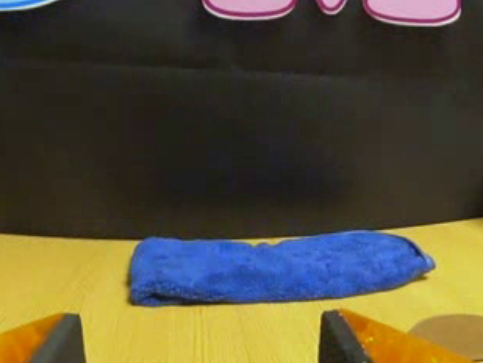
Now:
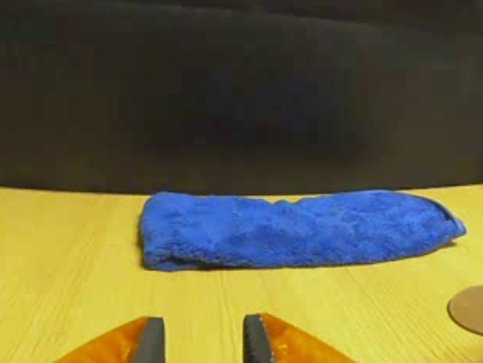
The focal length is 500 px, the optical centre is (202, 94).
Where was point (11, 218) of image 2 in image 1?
[13, 260]
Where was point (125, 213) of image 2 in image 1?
[118, 256]
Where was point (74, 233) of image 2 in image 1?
[70, 274]
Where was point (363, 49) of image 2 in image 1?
[335, 98]
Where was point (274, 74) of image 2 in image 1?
[252, 125]
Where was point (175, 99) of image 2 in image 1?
[161, 151]
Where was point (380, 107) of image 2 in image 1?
[355, 151]
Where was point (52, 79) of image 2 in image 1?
[47, 133]
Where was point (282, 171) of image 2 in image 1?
[264, 215]
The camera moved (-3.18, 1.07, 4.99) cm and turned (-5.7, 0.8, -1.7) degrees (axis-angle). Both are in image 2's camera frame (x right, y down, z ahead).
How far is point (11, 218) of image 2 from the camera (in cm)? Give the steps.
Same point in image 1: (13, 260)
Lens distortion: too large to triangulate
Depth by eye ≈ 54.4 cm
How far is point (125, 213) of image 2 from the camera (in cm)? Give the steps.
Same point in image 1: (118, 256)
Lens distortion: too large to triangulate
Depth by eye ≈ 59.0 cm
